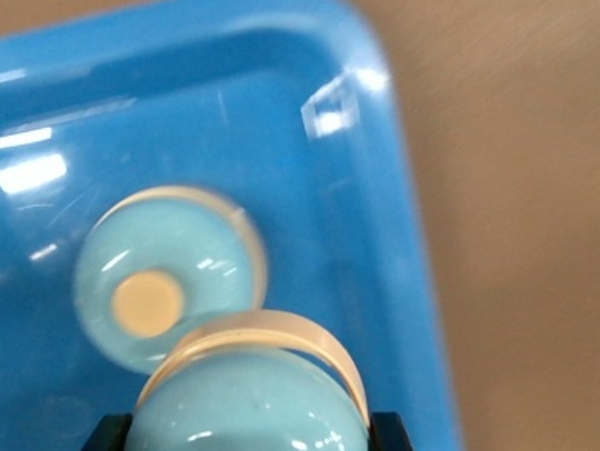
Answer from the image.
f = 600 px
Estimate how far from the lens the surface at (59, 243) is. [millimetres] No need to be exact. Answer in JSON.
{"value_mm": 215}
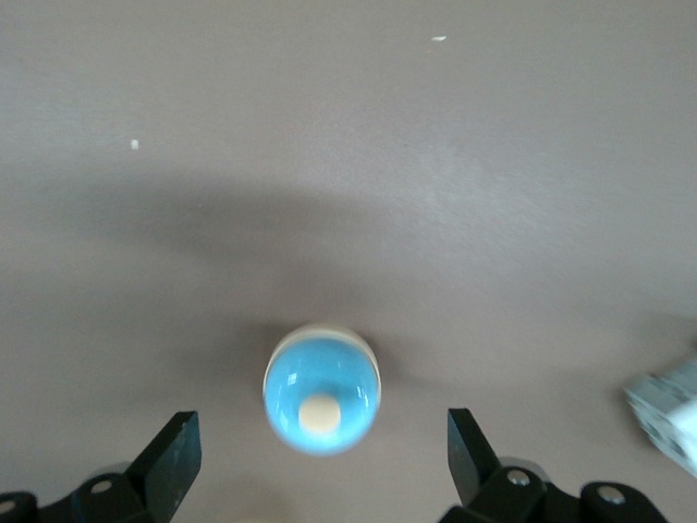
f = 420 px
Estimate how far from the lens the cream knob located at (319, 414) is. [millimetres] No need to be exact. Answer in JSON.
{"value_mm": 188}
